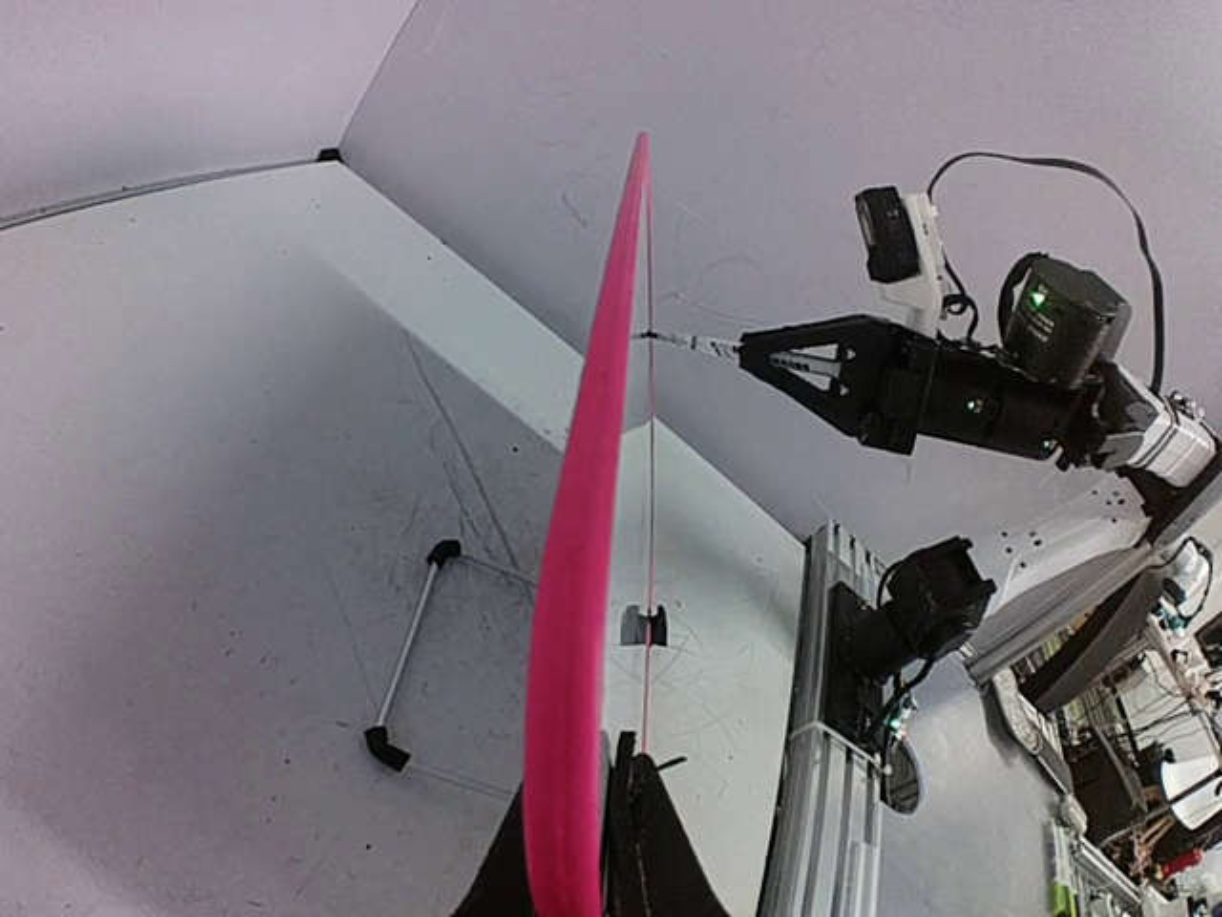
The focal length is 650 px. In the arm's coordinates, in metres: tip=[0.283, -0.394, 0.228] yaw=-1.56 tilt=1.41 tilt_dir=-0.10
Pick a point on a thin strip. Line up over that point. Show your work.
Thin strip: at (562, 797)
Where the gripper would land: below the picture
Offset right in the picture ≈ -0.024 m
Offset up in the picture ≈ -0.021 m, after correcting for the viewing angle (in raw pixels, the point is above the landing spot)
Picture right, in the arm's axes = (cos(yaw), sin(yaw)) = (cos(-1.56), sin(-1.56)) = (0.011, -1.000)
Picture up, in the arm's axes = (-sin(yaw), cos(yaw)) = (1.000, 0.011)
Move = offset right * picture right + offset up * picture up = -0.024 * (0.011, -1.000) + (-0.021) * (1.000, 0.011) = (-0.021, 0.024) m
New position = tip + move = (0.283, -0.394) + (-0.021, 0.024) = (0.262, -0.370) m
Length of the move = sqrt((-0.021)^2 + 0.024^2) = 0.032 m
Lined up before the move (within 0.02 m)? 0.032 >= 0.02, so no
